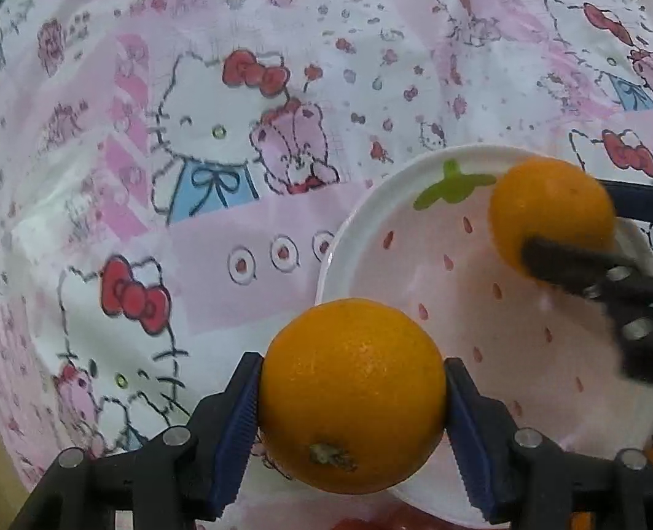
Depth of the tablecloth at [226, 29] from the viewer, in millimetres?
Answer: 238 mm
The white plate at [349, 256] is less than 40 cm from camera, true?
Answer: yes
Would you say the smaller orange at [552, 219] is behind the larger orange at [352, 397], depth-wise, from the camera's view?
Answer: yes
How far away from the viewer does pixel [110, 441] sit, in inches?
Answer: 6.2 in
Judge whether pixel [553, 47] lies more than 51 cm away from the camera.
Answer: no
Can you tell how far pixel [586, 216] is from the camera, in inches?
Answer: 5.1 in
